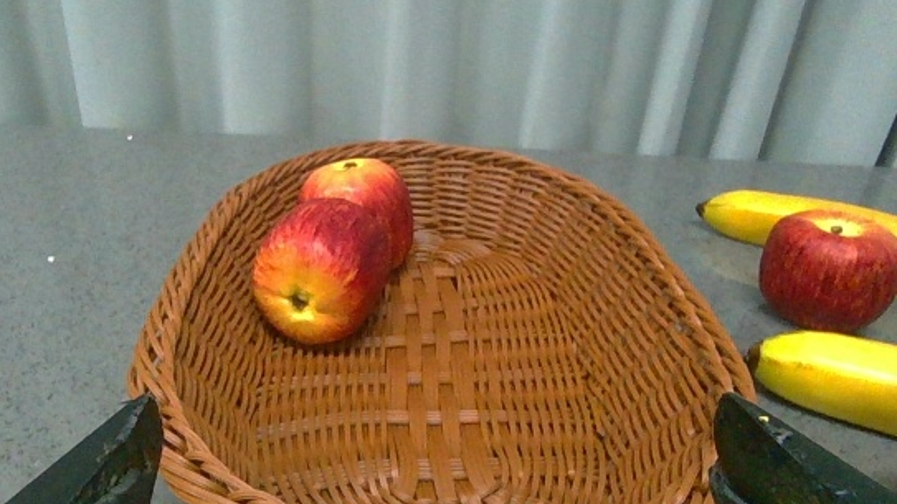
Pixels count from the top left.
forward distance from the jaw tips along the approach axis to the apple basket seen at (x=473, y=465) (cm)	12
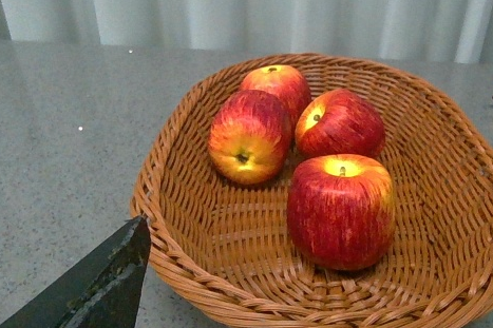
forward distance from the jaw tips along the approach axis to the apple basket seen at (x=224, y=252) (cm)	12
